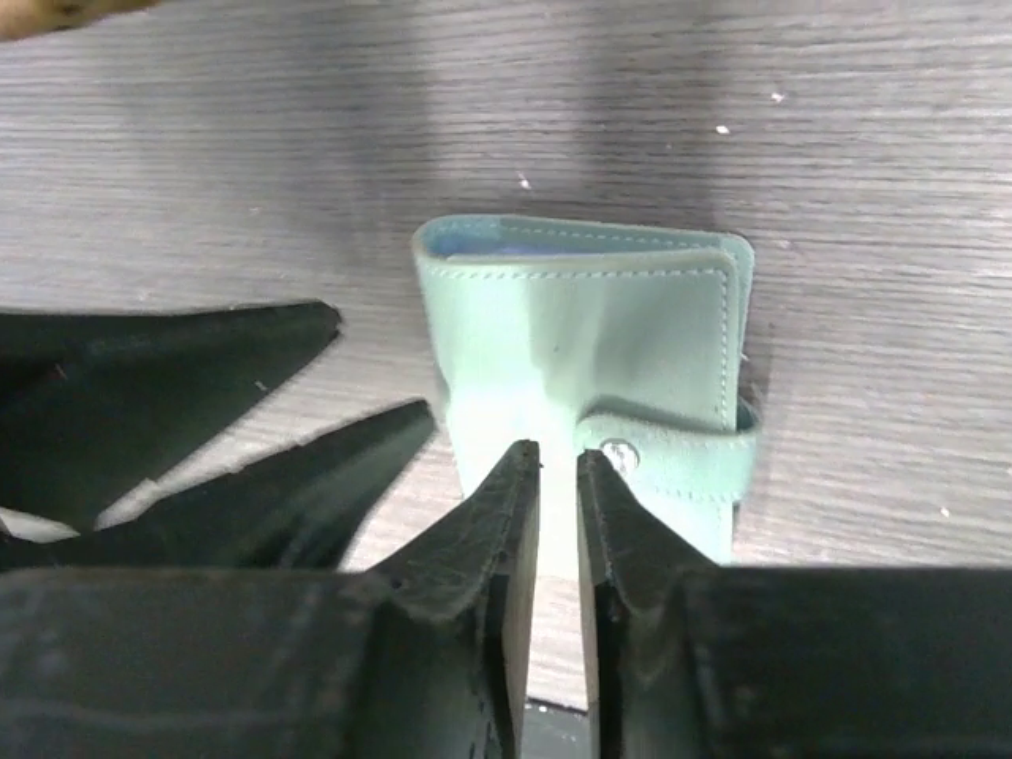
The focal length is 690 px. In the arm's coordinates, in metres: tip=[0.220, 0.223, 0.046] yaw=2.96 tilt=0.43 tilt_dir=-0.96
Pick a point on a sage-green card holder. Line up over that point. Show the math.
Sage-green card holder: at (587, 315)
Where the gripper would land: (578, 417)
Offset right in the picture ≈ 0.003 m
Offset up in the picture ≈ 0.029 m
Picture right, in the arm's axes = (cos(yaw), sin(yaw)) = (cos(2.96), sin(2.96)) = (-0.984, 0.181)
Picture up, in the arm's axes = (-sin(yaw), cos(yaw)) = (-0.181, -0.984)
Move = offset right × picture right + offset up × picture up = 0.003 × (-0.984, 0.181) + 0.029 × (-0.181, -0.984) = (-0.008, -0.028) m
New position = tip + move = (0.220, 0.223) + (-0.008, -0.028) = (0.212, 0.195) m
Length of the move = √((-0.008)² + (-0.028)²) = 0.029 m
Already lined up (within 0.02 m)? 0.029 ≥ 0.02, so no
